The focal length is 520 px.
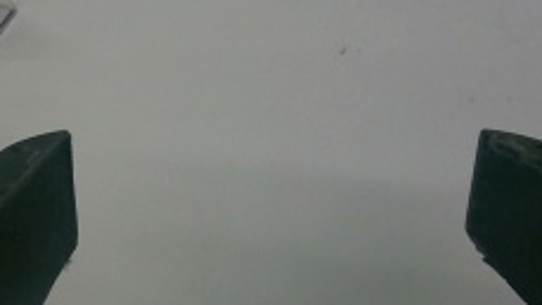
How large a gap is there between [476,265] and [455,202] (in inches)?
0.83

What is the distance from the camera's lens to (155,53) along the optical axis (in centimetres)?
22.5

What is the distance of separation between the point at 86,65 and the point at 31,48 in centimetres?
3.6

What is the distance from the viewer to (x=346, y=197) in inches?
6.85

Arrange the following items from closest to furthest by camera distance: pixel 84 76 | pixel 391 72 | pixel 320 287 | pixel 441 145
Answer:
pixel 320 287 → pixel 441 145 → pixel 391 72 → pixel 84 76

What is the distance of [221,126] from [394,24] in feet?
0.276

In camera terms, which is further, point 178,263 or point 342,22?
point 342,22

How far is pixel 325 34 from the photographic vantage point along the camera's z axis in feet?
0.715

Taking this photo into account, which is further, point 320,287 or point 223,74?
point 223,74

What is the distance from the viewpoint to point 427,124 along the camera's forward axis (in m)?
0.187

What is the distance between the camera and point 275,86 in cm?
20.5

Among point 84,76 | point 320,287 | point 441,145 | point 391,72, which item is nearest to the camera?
point 320,287

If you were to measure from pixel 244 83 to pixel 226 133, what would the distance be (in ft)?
0.082

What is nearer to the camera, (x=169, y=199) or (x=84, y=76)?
(x=169, y=199)

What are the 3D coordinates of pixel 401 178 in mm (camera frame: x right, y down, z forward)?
(43, 8, 176)

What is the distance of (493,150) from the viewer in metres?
0.092

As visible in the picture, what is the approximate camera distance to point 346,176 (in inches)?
7.03

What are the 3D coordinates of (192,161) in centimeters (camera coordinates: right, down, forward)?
(-2.9, 0.3, 18.9)

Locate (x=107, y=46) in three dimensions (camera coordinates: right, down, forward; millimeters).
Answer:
(-76, -50, 232)

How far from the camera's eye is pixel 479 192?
97 millimetres

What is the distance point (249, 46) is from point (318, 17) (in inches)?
1.29

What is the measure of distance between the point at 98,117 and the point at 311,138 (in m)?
0.088

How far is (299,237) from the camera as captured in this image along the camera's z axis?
0.552ft
